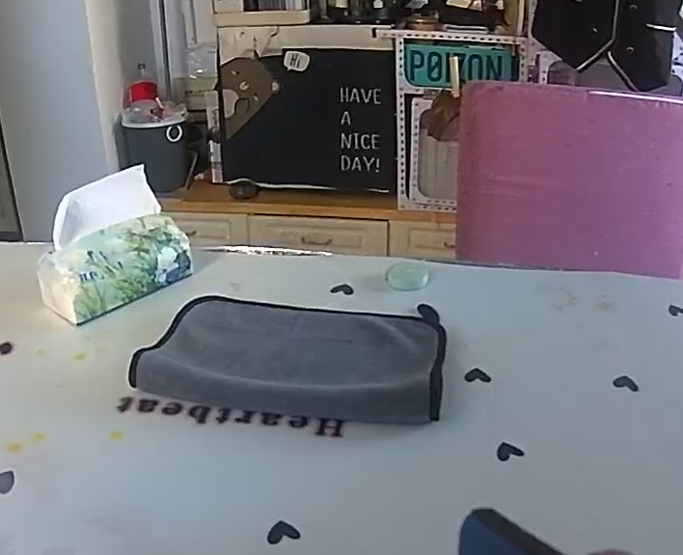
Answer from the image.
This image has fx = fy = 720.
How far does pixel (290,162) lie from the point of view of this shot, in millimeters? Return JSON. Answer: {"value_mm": 2452}
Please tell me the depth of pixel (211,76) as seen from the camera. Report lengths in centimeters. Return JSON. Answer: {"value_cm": 268.2}
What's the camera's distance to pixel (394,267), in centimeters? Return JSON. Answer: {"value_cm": 90.4}
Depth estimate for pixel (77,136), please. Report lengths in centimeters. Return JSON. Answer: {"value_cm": 241.0}
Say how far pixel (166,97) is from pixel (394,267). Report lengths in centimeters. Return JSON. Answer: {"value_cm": 204.9}
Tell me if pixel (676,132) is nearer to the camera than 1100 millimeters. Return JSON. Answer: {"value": false}
